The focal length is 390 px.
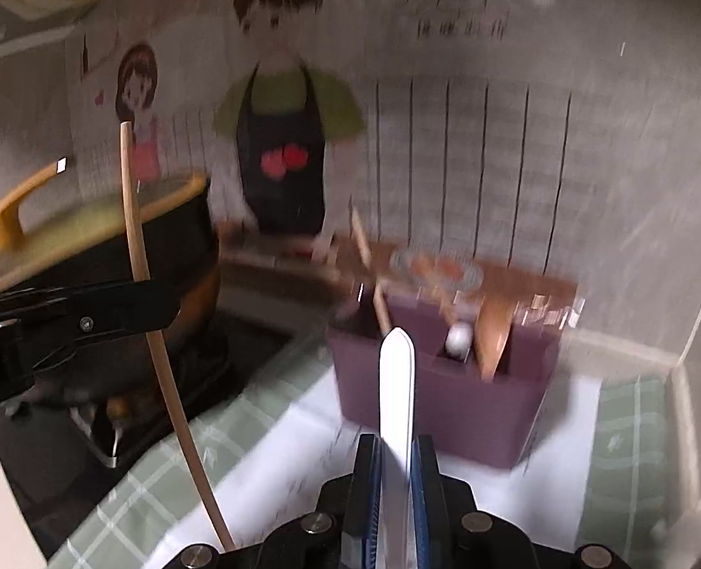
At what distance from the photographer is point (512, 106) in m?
0.332

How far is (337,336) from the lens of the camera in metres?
0.321

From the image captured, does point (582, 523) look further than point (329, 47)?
No

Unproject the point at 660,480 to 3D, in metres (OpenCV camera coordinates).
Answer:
(0.265, 0.160, 0.225)

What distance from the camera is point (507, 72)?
319 millimetres

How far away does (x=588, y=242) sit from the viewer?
1.122ft

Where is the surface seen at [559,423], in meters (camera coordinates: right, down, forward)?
(0.209, 0.136, 0.334)

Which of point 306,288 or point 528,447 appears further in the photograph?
point 306,288

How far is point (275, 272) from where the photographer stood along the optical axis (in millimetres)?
598

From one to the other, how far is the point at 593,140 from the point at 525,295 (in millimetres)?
189

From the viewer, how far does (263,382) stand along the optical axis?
41.2 centimetres

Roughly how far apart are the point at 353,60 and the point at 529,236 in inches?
11.00

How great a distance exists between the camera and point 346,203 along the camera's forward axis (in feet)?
1.600

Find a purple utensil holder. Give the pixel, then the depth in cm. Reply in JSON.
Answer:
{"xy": [450, 397], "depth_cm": 28.1}

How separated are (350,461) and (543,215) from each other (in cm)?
30.6

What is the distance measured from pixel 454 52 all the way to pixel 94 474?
563 millimetres

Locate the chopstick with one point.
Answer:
(135,213)

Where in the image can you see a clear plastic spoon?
(397, 384)

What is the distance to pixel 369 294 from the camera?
0.374m

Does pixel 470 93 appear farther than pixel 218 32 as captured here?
No
